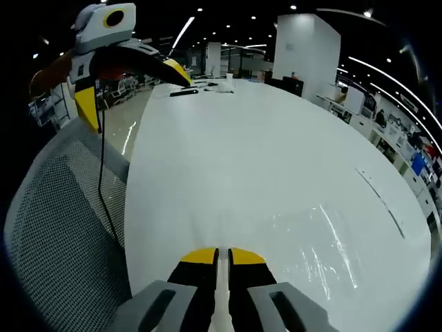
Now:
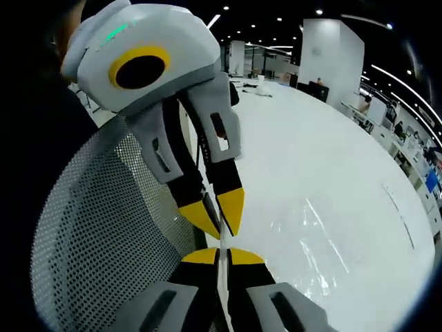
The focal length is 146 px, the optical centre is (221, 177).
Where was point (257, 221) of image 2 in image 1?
[171, 216]
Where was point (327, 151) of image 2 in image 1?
[283, 139]
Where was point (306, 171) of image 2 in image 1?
[246, 161]
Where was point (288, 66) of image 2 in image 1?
[263, 64]
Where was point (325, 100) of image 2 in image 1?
[300, 94]
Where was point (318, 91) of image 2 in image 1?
[293, 86]
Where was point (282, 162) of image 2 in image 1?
[218, 153]
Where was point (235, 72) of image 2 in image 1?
[210, 73]
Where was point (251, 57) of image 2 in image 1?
[228, 58]
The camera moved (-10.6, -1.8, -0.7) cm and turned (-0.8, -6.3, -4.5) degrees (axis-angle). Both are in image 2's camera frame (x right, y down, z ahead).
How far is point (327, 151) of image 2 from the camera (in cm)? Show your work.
In image 1: (283, 139)
Lens distortion: too large to triangulate
Depth: about 35.9 cm
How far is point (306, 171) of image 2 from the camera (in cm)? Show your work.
In image 1: (246, 161)
Lens distortion: too large to triangulate
Depth: about 28.9 cm
